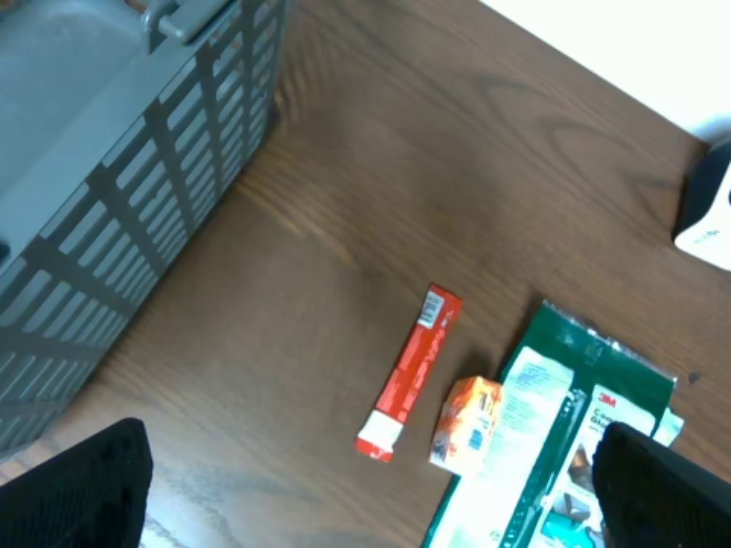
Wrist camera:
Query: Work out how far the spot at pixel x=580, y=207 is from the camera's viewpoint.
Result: 50.6 centimeters.
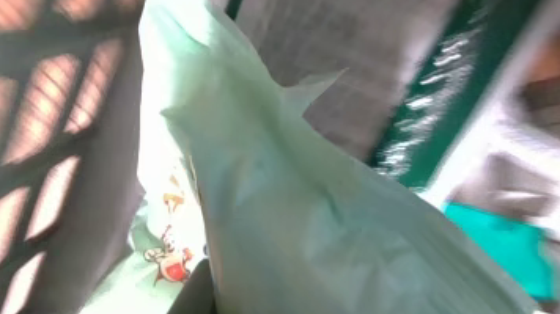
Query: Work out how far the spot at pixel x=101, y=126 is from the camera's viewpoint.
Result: 18.6 centimeters.
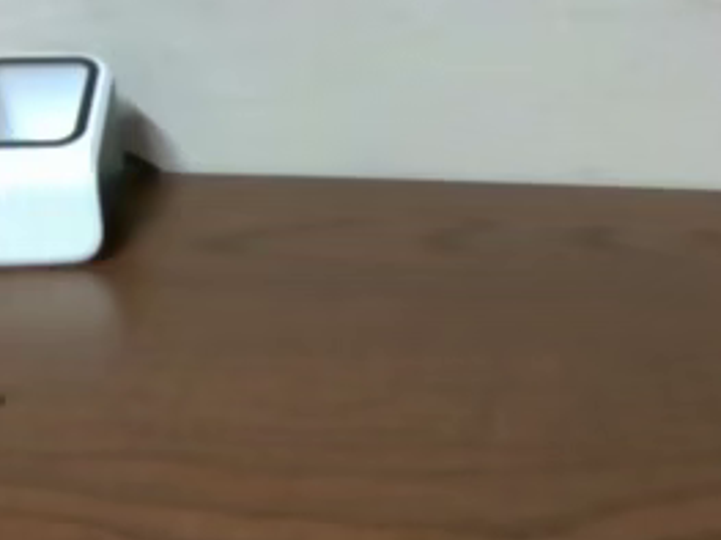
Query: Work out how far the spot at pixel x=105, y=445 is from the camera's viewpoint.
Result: 37.6 centimeters.
